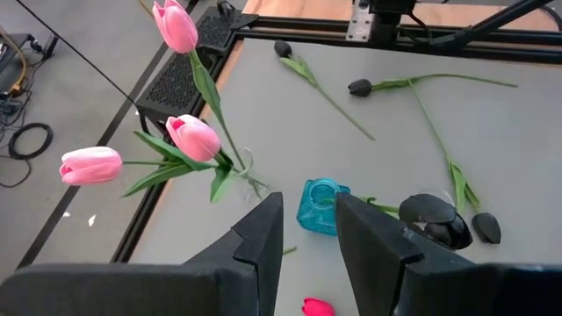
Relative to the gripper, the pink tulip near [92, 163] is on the left.
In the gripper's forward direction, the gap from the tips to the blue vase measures 9.4 inches.
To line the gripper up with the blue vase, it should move 1.2 inches right and 5.7 inches down.
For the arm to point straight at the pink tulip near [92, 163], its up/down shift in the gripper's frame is 1.1 inches down.
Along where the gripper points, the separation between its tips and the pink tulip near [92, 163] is 4.9 inches.
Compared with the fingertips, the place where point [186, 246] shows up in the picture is lower.
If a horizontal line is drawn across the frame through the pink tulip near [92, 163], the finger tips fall below it.
